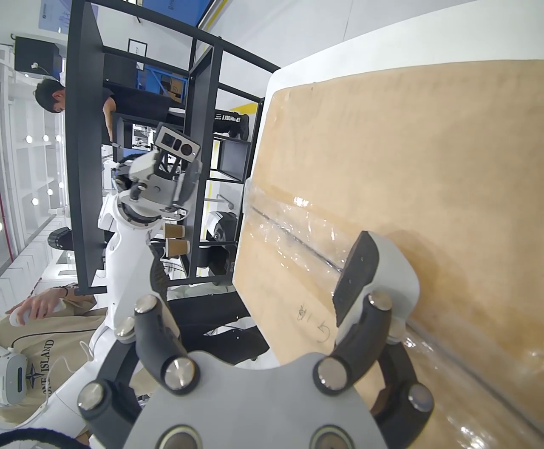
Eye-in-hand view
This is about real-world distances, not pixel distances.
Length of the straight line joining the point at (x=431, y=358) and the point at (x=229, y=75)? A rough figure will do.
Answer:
~265 cm
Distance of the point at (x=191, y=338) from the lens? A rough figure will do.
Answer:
~83 cm
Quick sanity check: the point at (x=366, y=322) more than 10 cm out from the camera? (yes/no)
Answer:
no
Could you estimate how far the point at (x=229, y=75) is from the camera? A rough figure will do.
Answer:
~211 cm
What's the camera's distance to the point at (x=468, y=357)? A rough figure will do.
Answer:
~8 cm
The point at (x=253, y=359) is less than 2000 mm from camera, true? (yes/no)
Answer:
yes
